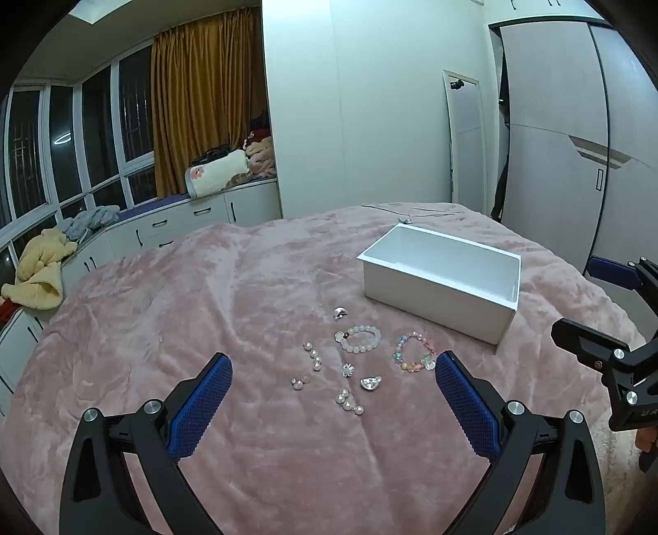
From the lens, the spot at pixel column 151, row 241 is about 151 centimetres away.
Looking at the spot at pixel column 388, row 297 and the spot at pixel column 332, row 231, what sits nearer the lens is the spot at pixel column 388, row 297.
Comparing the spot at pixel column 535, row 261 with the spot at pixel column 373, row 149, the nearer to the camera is the spot at pixel column 535, row 261.
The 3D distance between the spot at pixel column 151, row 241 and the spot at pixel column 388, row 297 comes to 181 centimetres.
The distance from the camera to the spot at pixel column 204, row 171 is 139 centimetres.
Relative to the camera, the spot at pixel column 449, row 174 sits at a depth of 158 centimetres.
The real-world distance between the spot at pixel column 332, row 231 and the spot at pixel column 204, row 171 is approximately 120 centimetres.
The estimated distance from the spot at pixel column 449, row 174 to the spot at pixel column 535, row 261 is 133 centimetres.
